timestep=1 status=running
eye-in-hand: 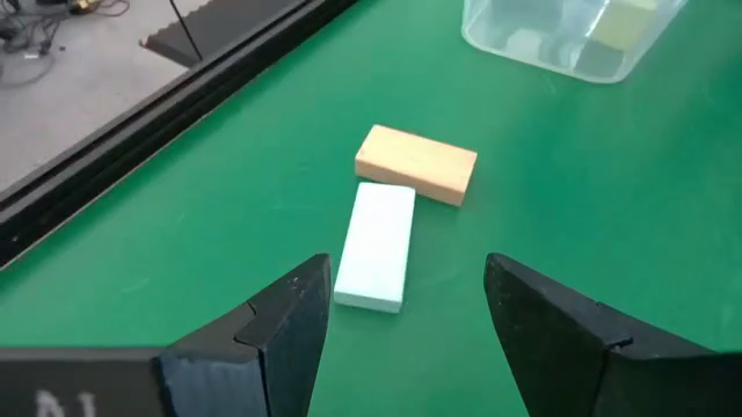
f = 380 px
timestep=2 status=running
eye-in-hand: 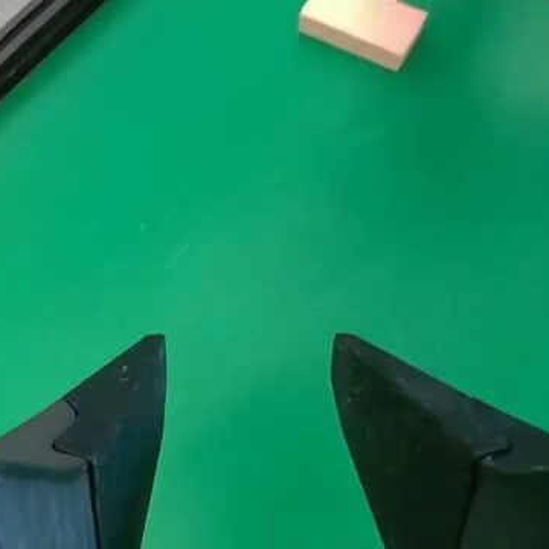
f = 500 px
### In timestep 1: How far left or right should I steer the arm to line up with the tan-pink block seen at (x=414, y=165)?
right by 0.011 metres

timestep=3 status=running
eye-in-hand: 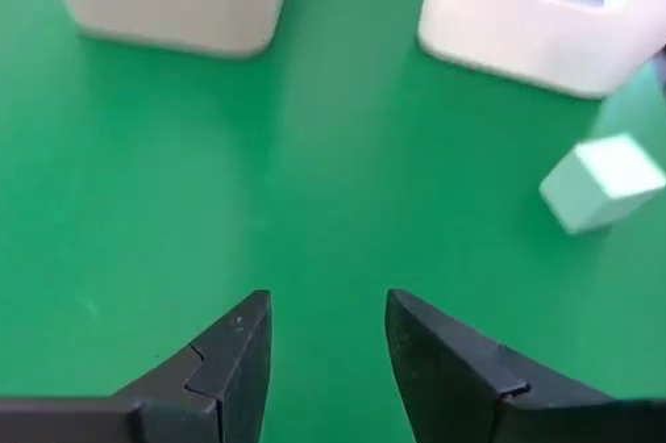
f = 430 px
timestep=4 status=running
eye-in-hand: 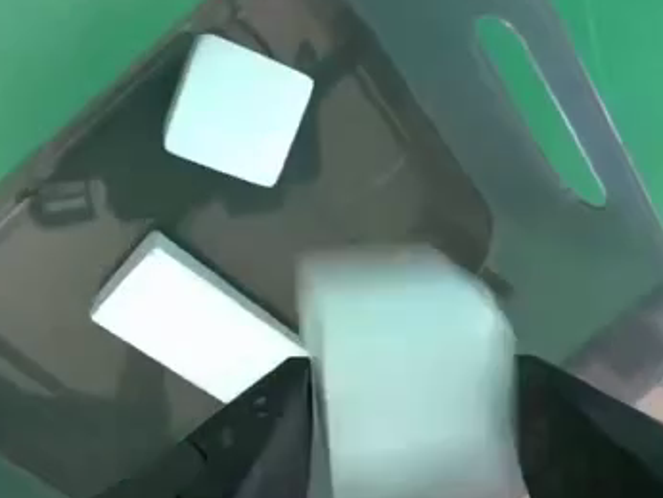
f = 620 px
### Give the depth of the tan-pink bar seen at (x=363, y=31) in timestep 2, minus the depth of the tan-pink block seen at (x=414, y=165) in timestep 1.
0.063 metres

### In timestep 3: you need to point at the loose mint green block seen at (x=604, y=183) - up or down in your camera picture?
up

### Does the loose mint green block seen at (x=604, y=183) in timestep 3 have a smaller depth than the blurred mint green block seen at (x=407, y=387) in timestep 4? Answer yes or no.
no

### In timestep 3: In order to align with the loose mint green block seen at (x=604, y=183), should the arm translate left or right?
right

